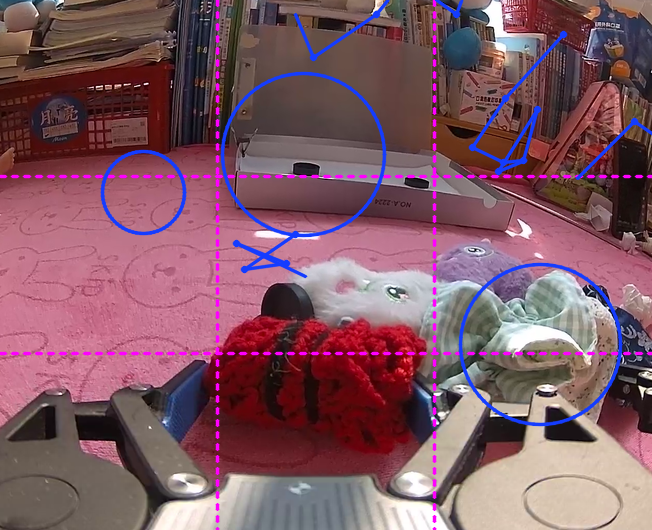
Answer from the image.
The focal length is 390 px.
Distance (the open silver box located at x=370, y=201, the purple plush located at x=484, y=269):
0.16 m
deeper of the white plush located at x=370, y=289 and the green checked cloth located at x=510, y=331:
The white plush
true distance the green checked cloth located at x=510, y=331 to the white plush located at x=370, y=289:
0.07 m
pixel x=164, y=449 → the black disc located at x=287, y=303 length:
0.12 m
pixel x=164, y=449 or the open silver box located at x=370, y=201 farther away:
The open silver box located at x=370, y=201
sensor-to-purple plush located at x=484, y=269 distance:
0.23 m
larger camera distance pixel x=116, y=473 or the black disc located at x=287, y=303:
The black disc located at x=287, y=303
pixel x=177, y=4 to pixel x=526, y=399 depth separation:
0.33 m
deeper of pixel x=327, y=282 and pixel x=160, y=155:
Pixel x=160, y=155
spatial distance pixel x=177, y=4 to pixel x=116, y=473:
0.62 m
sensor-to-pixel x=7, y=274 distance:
0.21 m
